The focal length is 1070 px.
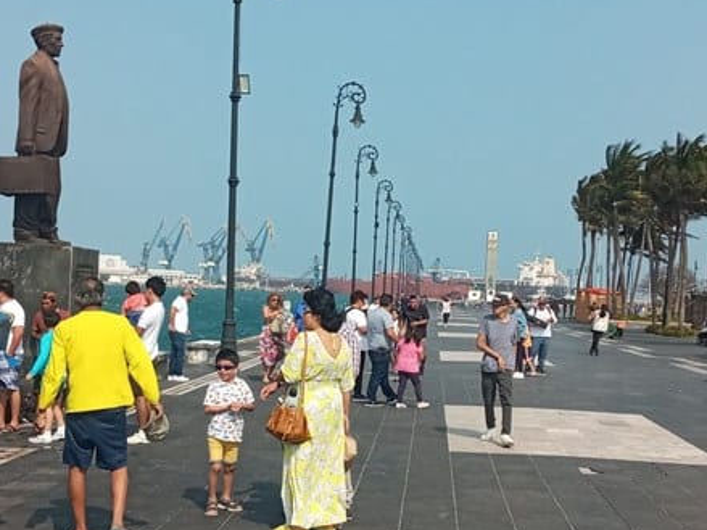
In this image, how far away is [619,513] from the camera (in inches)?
329

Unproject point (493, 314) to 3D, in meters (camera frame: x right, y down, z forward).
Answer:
(1.53, 0.55, 11.63)

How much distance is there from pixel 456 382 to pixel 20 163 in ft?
30.9

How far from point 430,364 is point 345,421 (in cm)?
1726

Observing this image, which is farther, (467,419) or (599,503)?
(467,419)

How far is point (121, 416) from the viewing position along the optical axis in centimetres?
691

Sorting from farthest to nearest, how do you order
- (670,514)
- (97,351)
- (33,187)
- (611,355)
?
(611,355), (33,187), (670,514), (97,351)

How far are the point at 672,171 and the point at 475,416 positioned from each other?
4501cm

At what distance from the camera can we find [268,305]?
16643 millimetres

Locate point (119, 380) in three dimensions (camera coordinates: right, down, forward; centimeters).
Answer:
(-151, 75, 688)

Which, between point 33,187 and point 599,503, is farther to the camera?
point 33,187

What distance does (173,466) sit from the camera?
394 inches

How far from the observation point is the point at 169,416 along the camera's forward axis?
44.5 feet

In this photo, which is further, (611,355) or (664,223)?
(664,223)

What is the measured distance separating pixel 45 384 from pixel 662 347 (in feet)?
115

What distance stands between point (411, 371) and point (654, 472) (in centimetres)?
493

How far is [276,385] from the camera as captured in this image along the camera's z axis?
300 inches

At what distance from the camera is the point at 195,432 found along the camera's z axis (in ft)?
40.2

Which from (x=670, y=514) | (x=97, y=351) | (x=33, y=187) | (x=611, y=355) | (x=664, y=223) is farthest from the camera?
(x=664, y=223)

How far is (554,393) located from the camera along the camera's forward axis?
18.0 metres

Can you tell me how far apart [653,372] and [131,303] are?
1512 centimetres

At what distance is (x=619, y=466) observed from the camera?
1073 cm

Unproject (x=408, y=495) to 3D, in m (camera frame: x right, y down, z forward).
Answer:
(0.46, 1.92, 8.82)
